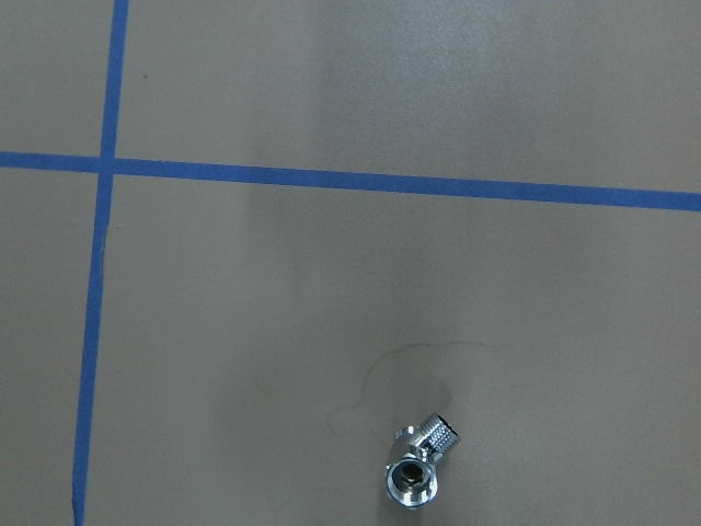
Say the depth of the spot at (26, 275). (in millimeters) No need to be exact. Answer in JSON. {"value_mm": 325}
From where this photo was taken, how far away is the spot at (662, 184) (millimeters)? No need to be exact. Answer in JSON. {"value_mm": 283}
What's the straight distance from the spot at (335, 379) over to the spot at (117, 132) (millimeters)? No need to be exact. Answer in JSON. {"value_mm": 206}
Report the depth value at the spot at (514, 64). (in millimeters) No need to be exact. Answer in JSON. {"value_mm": 292}
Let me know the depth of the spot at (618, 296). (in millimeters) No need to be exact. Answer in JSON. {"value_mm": 286}
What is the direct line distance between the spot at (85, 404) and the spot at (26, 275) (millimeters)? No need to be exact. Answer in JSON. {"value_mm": 92}
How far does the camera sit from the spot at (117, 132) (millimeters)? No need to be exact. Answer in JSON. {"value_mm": 319}
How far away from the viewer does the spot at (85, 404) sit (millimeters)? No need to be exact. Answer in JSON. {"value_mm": 320}
